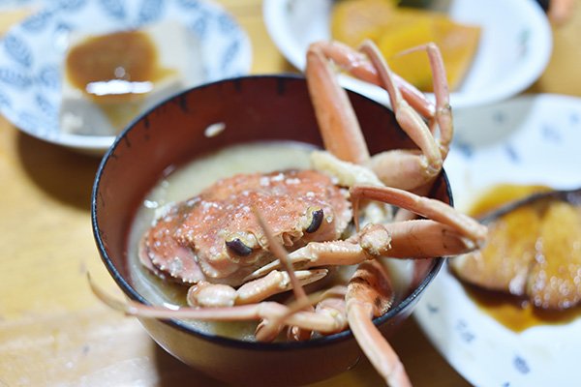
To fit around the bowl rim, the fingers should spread 10.2 cm.
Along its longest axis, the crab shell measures 7.4 cm.
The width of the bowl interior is 13.2 cm.
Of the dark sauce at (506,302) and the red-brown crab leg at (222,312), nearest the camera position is the red-brown crab leg.
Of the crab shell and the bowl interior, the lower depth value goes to the crab shell.
